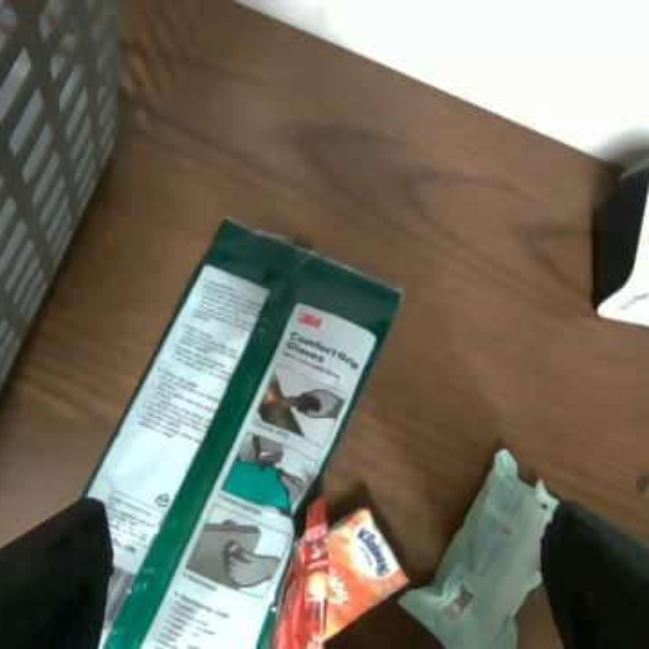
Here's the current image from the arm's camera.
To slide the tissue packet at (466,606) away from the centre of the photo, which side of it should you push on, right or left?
Left.

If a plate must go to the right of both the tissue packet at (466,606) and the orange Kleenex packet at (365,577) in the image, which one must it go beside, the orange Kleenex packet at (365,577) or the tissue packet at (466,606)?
The tissue packet.

